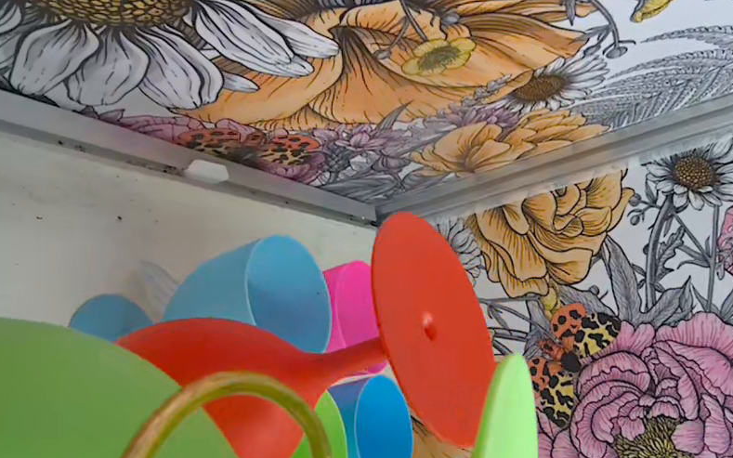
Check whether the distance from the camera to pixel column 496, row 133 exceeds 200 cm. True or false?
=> False
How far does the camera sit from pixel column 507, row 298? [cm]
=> 85.2 cm
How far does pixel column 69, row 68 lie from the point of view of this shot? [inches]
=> 19.2 in
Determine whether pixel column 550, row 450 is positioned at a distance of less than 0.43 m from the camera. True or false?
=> False
